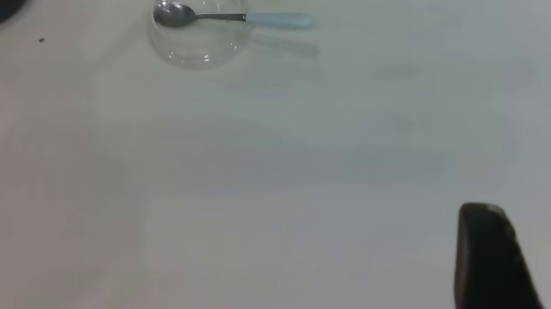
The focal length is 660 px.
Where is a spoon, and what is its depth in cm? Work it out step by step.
Pixel: (169, 13)
Edges: (153, 14), (311, 17)
Size in pixels = √((311 − 153)² + (17 − 14)²) = 158 px
True size ≈ 13.4 cm
Depth = focal length × true size ÷ size in pixels = 660 × 13.4 ÷ 158 = 56.0 cm
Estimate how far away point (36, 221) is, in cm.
47.4
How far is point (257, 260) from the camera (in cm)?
46.0
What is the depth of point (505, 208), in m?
0.483
